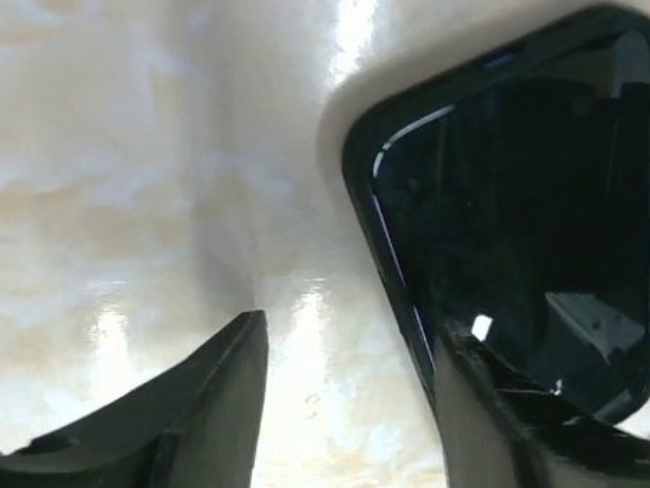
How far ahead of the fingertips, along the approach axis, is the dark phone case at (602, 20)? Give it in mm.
The dark phone case at (602, 20): 40 millimetres.
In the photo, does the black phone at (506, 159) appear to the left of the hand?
no
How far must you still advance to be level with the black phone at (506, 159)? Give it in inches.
It's 0.9 inches.
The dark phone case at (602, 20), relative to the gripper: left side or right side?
Right, that's it.
